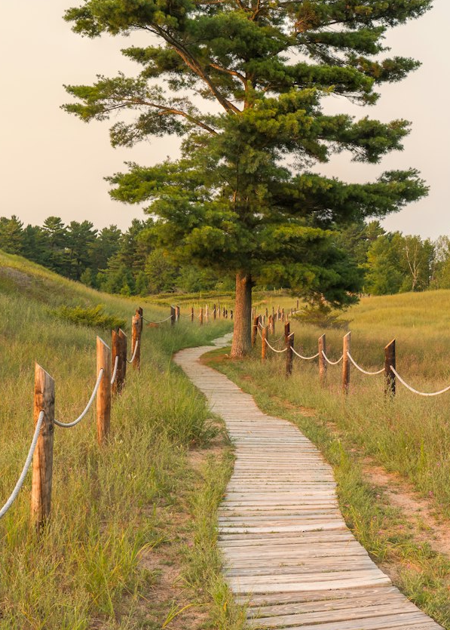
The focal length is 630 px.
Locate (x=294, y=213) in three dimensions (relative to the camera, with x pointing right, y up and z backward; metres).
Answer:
(2.14, 3.12, -19.27)

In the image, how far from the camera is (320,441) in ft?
31.2

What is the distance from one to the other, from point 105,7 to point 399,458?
502 inches

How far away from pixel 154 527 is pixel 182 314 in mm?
42099

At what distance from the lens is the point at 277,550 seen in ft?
18.5

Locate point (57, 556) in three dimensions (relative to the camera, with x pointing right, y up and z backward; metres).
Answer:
(-1.17, -1.68, -4.63)

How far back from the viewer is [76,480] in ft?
19.3

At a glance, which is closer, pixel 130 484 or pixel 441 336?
pixel 130 484

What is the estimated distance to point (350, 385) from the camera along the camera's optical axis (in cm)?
1242

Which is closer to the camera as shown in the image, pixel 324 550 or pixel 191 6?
pixel 324 550

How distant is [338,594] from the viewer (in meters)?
4.88

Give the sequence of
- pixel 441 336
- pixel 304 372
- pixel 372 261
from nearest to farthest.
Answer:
pixel 304 372, pixel 441 336, pixel 372 261

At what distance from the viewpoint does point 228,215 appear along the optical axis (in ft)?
54.3

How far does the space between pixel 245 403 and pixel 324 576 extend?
312 inches

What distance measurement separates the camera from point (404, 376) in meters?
14.7

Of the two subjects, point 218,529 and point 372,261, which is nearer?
point 218,529

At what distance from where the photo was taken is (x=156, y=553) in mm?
5512

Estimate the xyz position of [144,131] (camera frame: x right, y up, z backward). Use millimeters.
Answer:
(-2509, 5727, -19519)

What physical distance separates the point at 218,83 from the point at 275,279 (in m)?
6.54

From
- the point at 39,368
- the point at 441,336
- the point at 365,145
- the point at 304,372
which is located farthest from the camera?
the point at 441,336

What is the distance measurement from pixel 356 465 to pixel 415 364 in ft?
28.1

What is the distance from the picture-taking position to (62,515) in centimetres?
523

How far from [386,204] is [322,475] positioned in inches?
469
